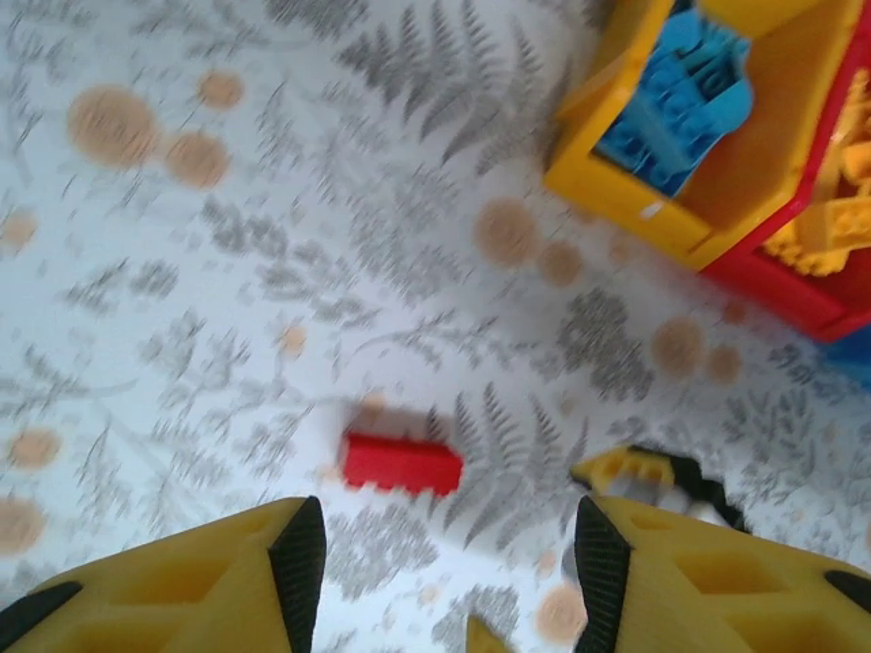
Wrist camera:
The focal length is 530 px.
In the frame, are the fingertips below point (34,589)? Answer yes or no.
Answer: No.
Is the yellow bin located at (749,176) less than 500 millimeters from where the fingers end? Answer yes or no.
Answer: Yes.
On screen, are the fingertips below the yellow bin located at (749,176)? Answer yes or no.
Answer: Yes.
